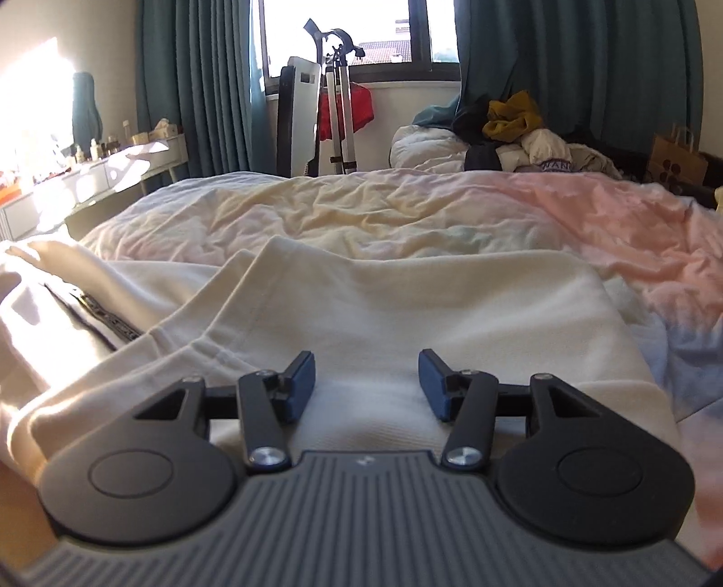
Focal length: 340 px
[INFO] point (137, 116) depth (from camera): 149.8 centimetres
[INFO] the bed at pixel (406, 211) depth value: 42.3 centimetres
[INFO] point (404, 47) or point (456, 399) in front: point (456, 399)
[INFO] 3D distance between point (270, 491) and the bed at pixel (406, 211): 40.2 centimetres
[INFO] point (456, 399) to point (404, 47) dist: 176.1 centimetres
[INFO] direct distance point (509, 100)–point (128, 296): 130.3 centimetres
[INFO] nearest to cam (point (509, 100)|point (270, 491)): point (270, 491)
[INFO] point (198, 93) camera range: 143.6 centimetres
